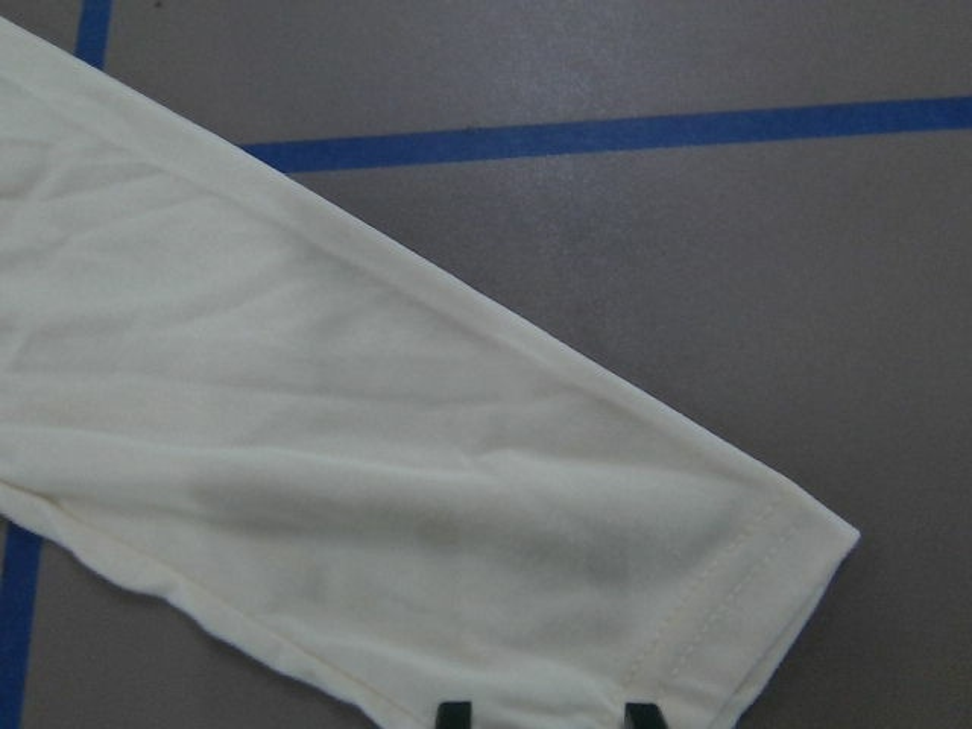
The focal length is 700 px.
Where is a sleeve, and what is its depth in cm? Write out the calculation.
Location: (278, 426)
Edge pixels: (216, 636), (435, 268)
Apparent span = √((435 - 216)² + (636 - 268)²) = 428 px
True span ≈ 10.9 cm
Depth = focal length · true span / apparent span = 700 · 10.9 / 428 = 17.8 cm
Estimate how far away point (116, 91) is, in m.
0.21
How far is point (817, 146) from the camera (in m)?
0.20
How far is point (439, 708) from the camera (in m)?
0.16
